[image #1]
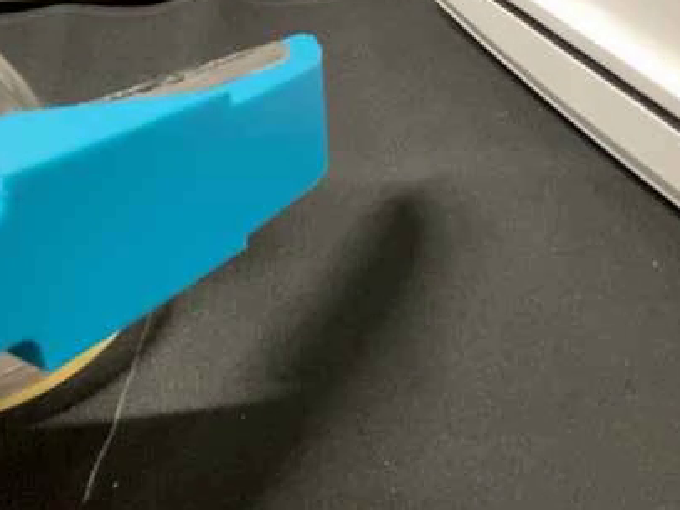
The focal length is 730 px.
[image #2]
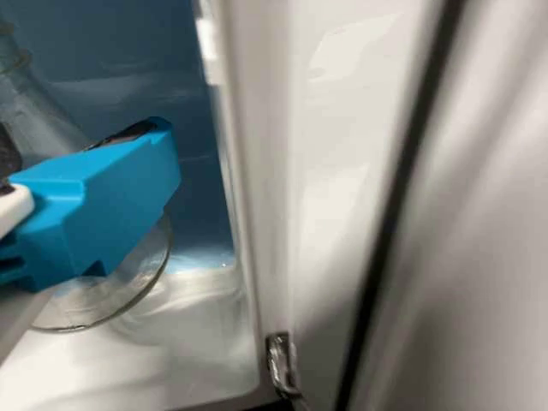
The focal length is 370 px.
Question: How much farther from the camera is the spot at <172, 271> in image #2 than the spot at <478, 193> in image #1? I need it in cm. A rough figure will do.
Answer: 4

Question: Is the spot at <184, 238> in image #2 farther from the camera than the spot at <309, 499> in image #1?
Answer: Yep.

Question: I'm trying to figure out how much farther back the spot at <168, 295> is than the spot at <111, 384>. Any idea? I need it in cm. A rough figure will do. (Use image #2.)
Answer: 4

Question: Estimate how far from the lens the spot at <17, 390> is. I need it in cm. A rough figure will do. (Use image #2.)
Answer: 20

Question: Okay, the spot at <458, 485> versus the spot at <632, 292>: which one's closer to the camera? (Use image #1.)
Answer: spot at <458, 485>

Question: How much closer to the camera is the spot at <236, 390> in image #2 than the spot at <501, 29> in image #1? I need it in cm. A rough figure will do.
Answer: 4

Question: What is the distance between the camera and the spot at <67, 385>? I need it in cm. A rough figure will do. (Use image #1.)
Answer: 19

